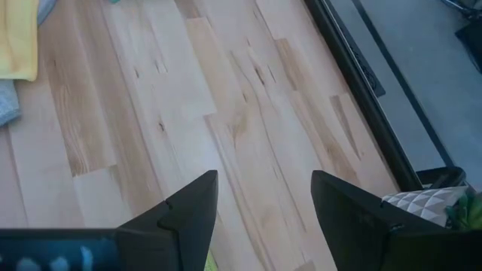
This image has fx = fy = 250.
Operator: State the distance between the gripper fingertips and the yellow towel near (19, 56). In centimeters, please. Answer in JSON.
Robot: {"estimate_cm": 32.3}
